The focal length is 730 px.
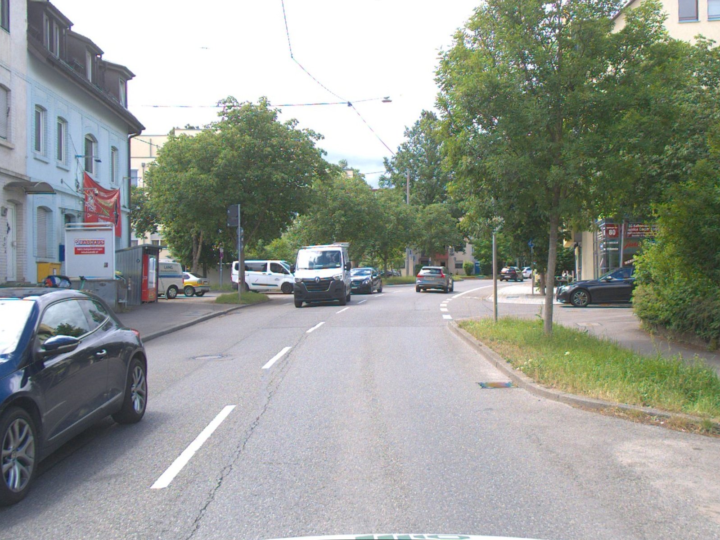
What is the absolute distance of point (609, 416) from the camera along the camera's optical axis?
24.3 ft

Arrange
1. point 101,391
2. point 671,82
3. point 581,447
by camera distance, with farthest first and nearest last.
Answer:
1. point 671,82
2. point 101,391
3. point 581,447

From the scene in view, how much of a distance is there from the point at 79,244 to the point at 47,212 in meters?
1.39

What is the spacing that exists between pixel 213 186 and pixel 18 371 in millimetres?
28120

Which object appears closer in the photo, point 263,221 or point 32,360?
point 32,360

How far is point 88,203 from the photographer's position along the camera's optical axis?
88.1 ft

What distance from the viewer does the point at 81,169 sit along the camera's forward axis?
26.5 metres

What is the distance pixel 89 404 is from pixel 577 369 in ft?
18.9

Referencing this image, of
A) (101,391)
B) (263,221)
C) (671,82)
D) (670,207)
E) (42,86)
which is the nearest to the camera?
(101,391)

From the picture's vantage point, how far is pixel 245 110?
112 ft

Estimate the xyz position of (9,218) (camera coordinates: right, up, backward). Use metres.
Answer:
(-10.22, 1.45, -21.41)

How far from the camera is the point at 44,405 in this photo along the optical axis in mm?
5338

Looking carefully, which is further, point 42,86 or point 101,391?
point 42,86

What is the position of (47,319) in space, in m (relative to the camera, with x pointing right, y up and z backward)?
(-2.87, -0.43, -6.74)

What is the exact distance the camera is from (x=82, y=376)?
618 centimetres

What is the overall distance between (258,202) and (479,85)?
23.2 m

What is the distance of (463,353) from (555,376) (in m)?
3.65

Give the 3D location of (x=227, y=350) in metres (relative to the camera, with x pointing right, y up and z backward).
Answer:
(-2.51, -1.45, -13.80)

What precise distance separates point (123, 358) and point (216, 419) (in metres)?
1.08

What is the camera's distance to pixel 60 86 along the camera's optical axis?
964 inches

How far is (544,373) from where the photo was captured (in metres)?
9.22

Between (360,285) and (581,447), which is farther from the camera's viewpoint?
(360,285)

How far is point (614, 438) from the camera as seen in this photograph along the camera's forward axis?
6553 millimetres
